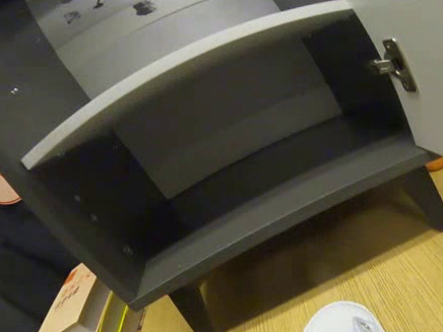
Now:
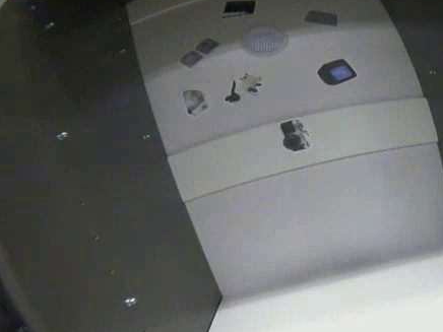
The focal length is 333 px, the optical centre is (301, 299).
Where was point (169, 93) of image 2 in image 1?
[55, 21]
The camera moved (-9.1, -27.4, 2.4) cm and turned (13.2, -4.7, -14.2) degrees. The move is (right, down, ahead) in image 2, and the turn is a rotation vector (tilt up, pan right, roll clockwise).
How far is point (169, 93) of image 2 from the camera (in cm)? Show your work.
Match in image 1: (55, 21)
Lens distortion: too large to triangulate
Depth ≈ 33.7 cm
